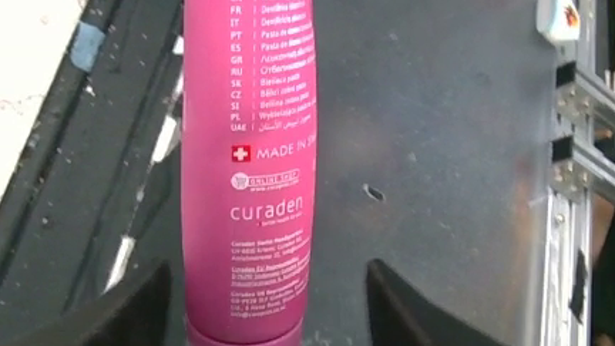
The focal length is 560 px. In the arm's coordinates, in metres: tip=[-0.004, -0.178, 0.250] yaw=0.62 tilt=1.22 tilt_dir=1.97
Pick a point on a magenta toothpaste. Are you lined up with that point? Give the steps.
Magenta toothpaste: pixel (248, 26)
Going straight down, the gripper lands at: (267, 271)
Offset right in the image ~ -0.034 m
Offset up in the image ~ 0.033 m
Image right, in the arm's axes = (cos(yaw), sin(yaw)) = (cos(0.62), sin(0.62)) = (0.814, 0.581)
Image up, in the arm's axes = (-sin(yaw), cos(yaw)) = (-0.581, 0.814)
Move = offset right * image right + offset up * image up = -0.034 * (0.814, 0.581) + 0.033 * (-0.581, 0.814) = (-0.047, 0.007) m
New position = tip + move = (-0.004, -0.178) + (-0.047, 0.007) = (-0.051, -0.171) m
Distance to move = sqrt((-0.047)**2 + 0.007**2) = 0.048 m
Lined up (within 0.02 m)? 0.048 >= 0.02, so no
